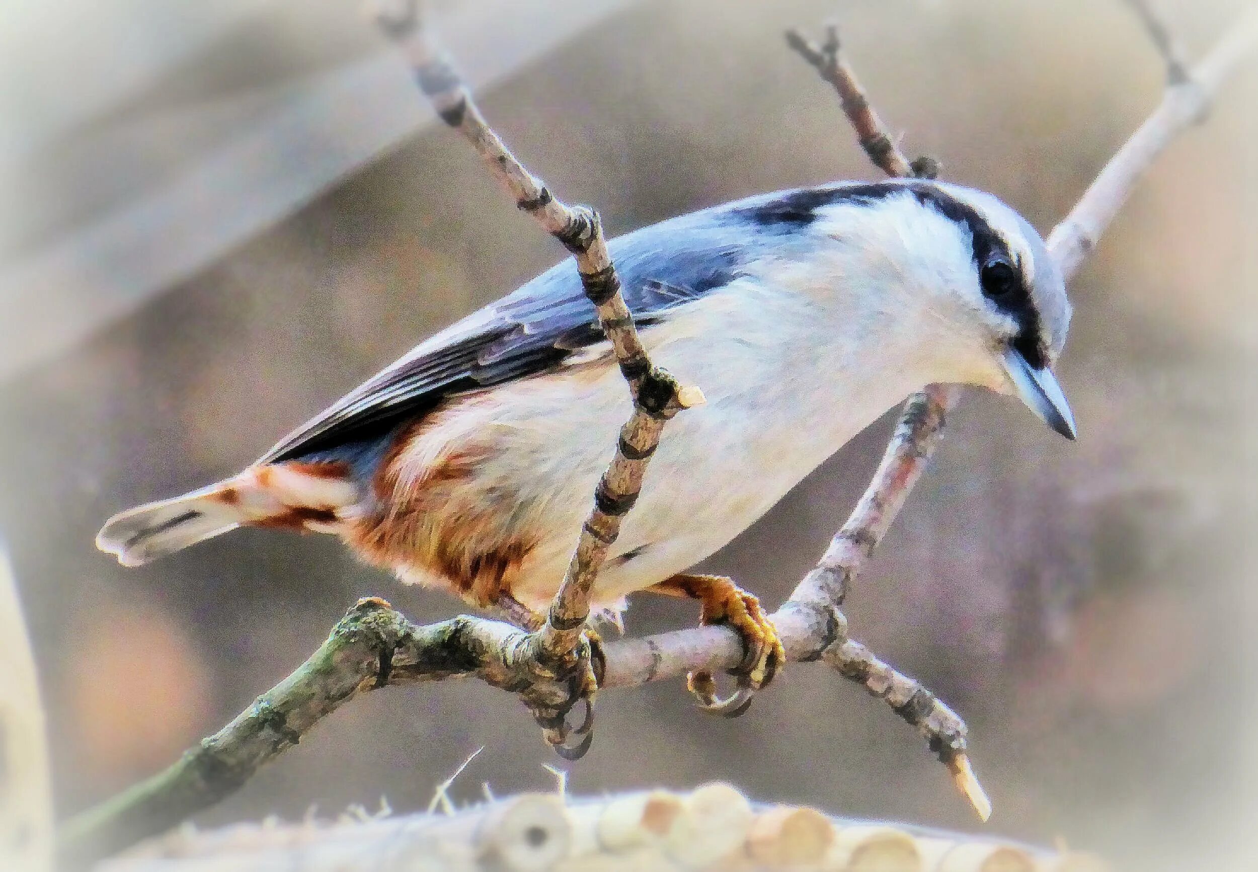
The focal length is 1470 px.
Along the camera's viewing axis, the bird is 18 cm out.
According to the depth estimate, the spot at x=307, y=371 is 19 cm from the camera.
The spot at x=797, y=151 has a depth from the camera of 20 cm.
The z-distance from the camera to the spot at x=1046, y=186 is 20 cm.
